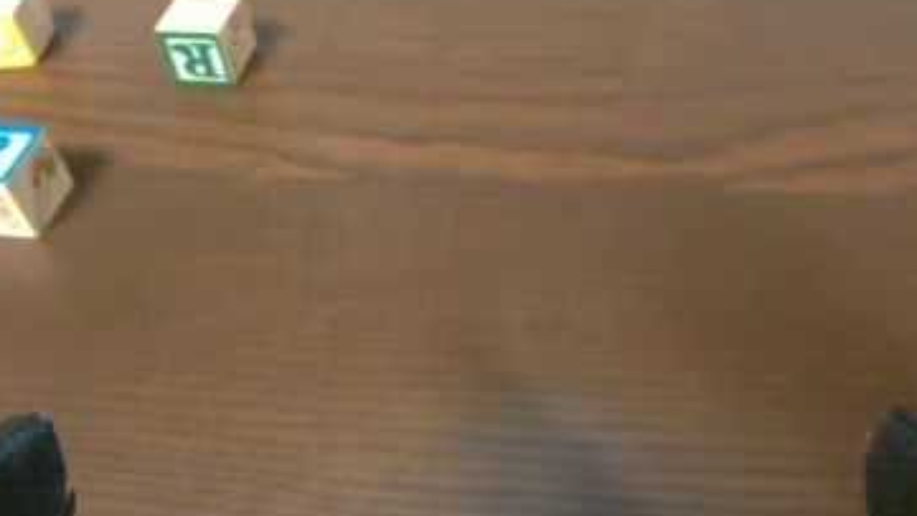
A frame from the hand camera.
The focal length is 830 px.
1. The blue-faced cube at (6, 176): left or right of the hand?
For the blue-faced cube at (6, 176), it's left.
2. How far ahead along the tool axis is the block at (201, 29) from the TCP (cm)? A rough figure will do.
About 27 cm along the axis.
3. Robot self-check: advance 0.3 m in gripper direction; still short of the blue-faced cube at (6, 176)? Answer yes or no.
No.
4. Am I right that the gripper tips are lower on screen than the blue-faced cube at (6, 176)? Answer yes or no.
Yes.
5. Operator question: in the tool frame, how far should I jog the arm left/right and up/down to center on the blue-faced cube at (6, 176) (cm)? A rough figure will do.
Move 16 cm to the left and 5 cm down.
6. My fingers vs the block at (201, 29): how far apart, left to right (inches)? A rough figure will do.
I'd say 4 in to the left.
